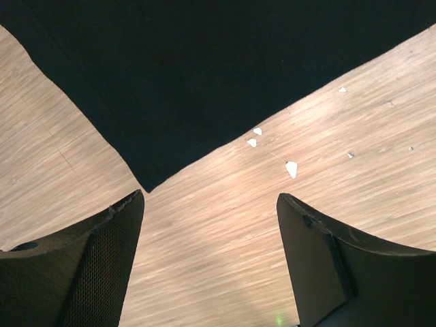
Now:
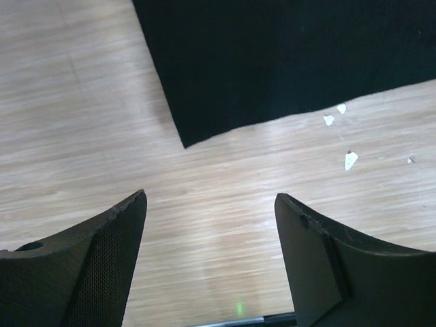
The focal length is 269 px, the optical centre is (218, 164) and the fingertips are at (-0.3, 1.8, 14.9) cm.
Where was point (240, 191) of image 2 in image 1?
[212, 214]
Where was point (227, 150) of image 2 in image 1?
[186, 185]
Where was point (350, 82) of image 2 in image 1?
[251, 111]
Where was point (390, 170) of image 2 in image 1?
[337, 168]
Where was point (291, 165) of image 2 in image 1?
[242, 185]
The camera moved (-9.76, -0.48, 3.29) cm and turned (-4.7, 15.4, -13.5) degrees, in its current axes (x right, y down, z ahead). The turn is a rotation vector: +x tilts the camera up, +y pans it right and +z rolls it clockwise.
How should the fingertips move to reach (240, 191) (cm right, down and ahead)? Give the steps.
In image 1: (212, 214)
Lens distortion: small
Corrected for the turn = (212, 214) rotated by (4.7, -15.4, 13.5) degrees = (129, 182)
Shift in x = 129 - 240 = -111 px
Pixels from centre = 129 - 218 = -89 px
Depth = (focal length · move right - pixels from centre · move ahead) / shift = (269 · (-9.76) - (-89) · 3.29) / (-111) = (-2625.44 - (-292.81)) / (-111) = -2332.63 / (-111) = 21.0 cm
Right of the camera = (x - centre x) · depth / focal length = (240 - 218) · 21.0 / 269 = 1.7 cm
Down from the camera = (y - centre y) · depth / focal length = (191 - 164) · 21.0 / 269 = 2.1 cm
From the fingertips = (right, down, depth) - fingertips = (1.7, 2.1, 21.0) - (-0.3, 1.8, 14.9) = (2.0, 0.3, 6.1) cm
Would the fingertips close on that exact spot? no
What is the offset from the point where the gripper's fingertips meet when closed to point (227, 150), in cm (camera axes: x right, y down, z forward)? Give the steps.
In image 1: (186, 185)
Lens distortion: small
Corrected for the turn = (186, 185) rotated by (4.7, -15.4, 13.5) degrees = (107, 146)
Shift in x = 107 - 227 = -120 px
Pixels from centre = 107 - 218 = -111 px
Depth = (focal length · move right - pixels from centre · move ahead) / shift = (269 · (-9.76) - (-111) · 3.29) / (-120) = (-2625.44 - (-365.19)) / (-120) = -2260.25 / (-120) = 18.8 cm
Right of the camera = (x - centre x) · depth / focal length = (227 - 218) · 18.8 / 269 = 0.6 cm
Down from the camera = (y - centre y) · depth / focal length = (150 - 164) · 18.8 / 269 = -1.0 cm
From the fingertips = (right, down, depth) - fingertips = (0.6, -1.0, 18.8) - (-0.3, 1.8, 14.9) = (0.9, -2.8, 3.9) cm
Would the fingertips close on that exact spot? no
